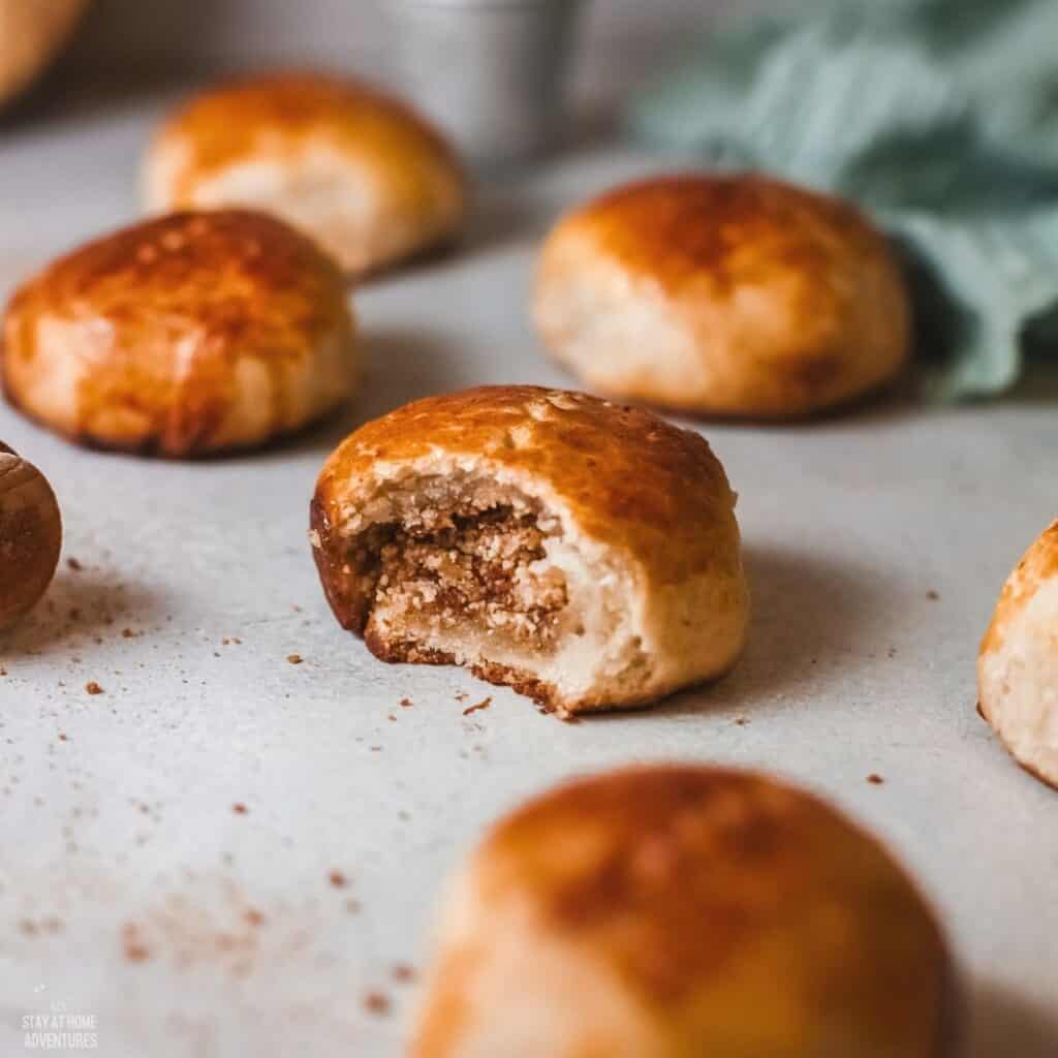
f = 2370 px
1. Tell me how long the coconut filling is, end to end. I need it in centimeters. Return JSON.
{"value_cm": 4.0}
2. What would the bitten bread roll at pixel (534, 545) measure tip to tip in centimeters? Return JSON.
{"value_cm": 6.1}
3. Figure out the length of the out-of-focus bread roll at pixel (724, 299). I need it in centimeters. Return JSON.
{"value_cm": 6.6}
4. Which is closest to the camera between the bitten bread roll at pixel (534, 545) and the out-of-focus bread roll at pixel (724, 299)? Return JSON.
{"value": "bitten bread roll"}
